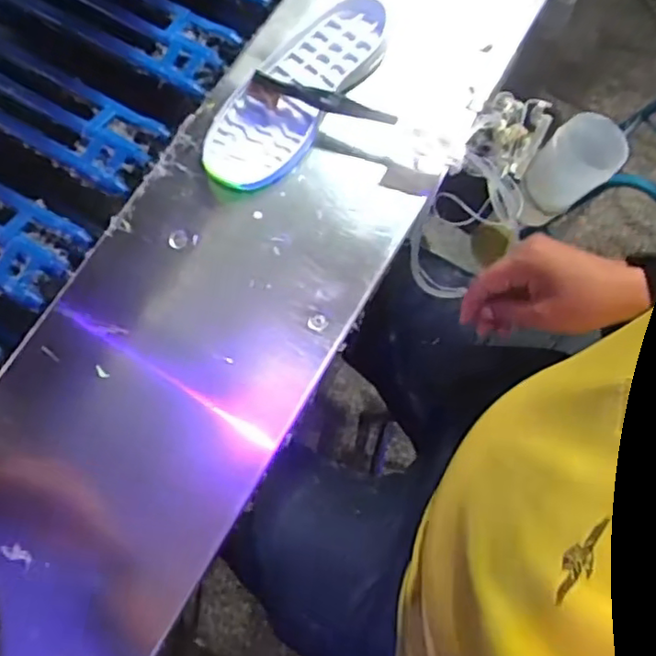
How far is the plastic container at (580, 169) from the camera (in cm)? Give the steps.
Edge pixels: (520, 220), (628, 141)
Real size ≈ 14.5 cm
Size in pixels = √((628 - 520)² + (220 - 141)²) = 134 px
Focal length ≈ 620 px
Distance = focal length × real size / size in pixels = 620 × 14.5 / 134 = 67.1 cm
